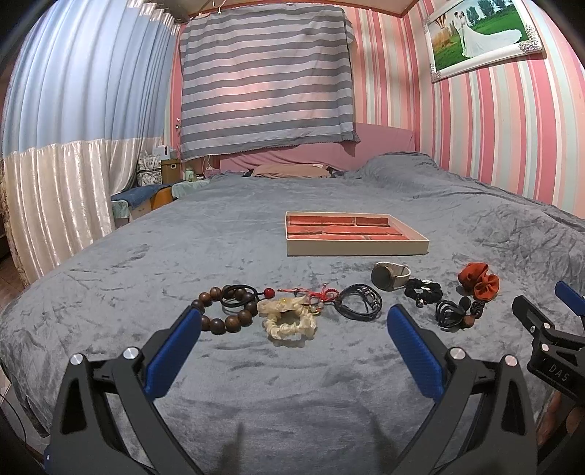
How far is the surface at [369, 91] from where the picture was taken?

About 190.9 cm.

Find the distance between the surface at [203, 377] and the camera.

About 18.6 cm.

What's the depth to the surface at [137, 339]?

About 21.4 cm.

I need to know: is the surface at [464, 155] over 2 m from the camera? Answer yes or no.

No.

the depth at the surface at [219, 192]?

About 116.7 cm.

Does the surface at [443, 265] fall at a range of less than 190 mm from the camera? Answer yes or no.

No.

